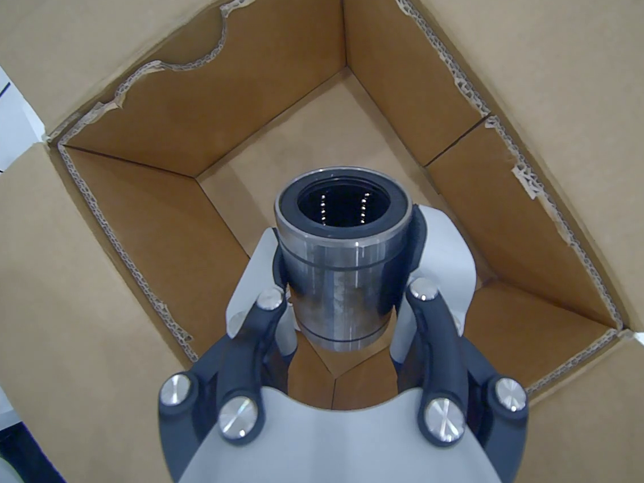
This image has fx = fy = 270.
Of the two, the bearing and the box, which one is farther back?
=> box
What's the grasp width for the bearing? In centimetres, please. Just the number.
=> 4.5
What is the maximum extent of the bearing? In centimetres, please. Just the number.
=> 8.0
